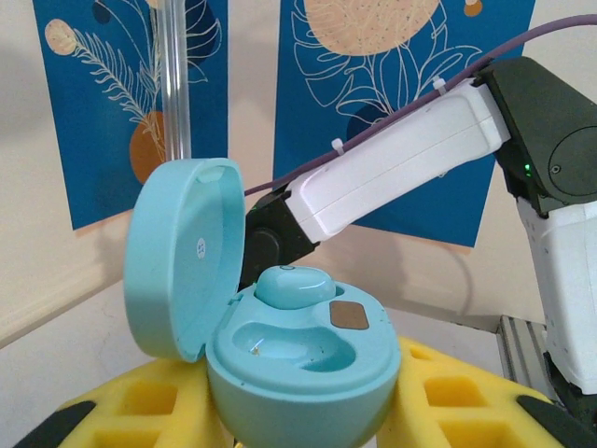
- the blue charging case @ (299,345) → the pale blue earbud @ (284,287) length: 0.6 inches
